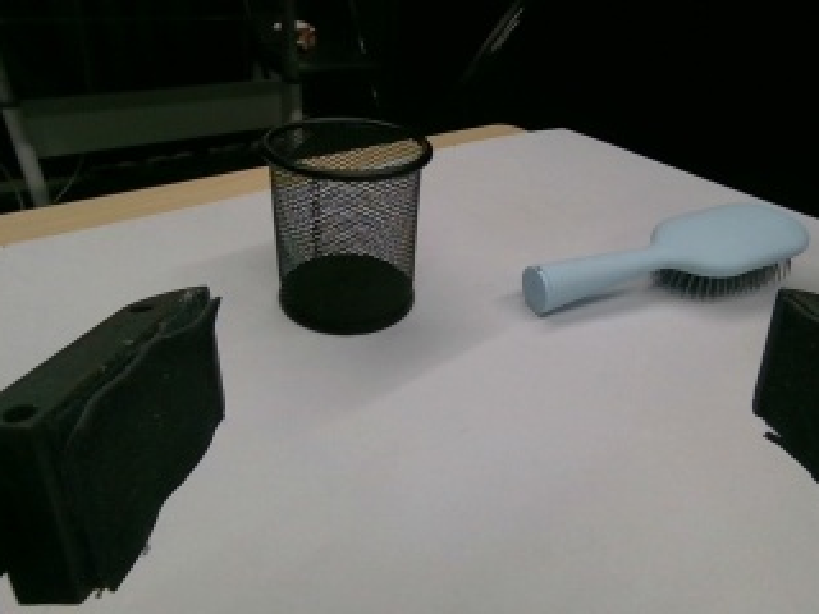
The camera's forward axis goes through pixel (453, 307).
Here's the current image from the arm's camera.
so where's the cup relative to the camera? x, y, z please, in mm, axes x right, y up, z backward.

(-61, 16, -299)

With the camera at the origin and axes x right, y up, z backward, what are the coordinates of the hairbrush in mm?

(183, 39, -375)

